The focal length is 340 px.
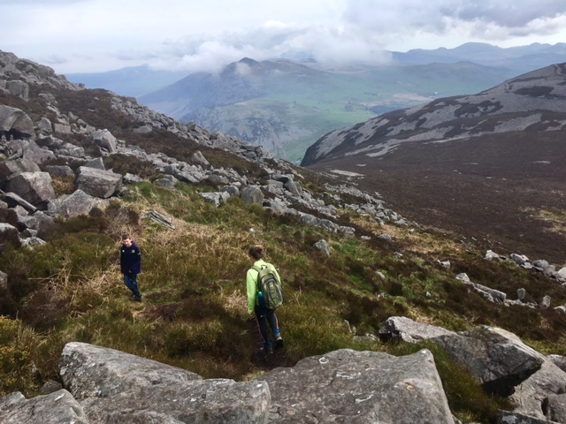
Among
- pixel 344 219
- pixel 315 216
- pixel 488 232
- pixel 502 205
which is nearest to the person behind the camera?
pixel 315 216

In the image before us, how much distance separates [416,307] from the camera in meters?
15.1

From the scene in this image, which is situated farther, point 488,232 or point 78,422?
point 488,232

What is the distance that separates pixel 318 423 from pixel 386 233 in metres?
27.4

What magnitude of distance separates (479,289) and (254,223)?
45.2 ft

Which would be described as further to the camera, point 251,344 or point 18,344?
point 251,344

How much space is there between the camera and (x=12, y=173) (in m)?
17.3

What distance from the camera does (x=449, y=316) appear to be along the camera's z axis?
14844 mm

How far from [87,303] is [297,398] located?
669 cm

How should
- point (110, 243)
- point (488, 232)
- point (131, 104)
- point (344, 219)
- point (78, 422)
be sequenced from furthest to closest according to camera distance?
point (131, 104)
point (488, 232)
point (344, 219)
point (110, 243)
point (78, 422)

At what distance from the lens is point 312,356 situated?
736 centimetres

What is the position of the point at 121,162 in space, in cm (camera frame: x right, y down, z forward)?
(-1336, -406, 2827)

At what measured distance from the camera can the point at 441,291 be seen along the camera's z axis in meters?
18.0

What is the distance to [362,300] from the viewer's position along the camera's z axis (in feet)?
43.1

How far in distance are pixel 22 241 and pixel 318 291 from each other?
1054 centimetres

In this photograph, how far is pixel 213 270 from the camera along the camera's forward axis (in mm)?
12703

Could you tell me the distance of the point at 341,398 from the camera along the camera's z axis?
5594 mm

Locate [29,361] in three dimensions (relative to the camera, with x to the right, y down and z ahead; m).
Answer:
(-4.27, 2.53, 5.75)

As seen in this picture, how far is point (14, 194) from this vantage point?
1510 centimetres

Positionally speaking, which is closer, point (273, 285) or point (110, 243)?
point (273, 285)

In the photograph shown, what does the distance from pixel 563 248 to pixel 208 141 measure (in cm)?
5320

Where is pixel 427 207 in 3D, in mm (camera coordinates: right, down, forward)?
(22232, -748, 52500)

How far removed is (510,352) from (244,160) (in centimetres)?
4883
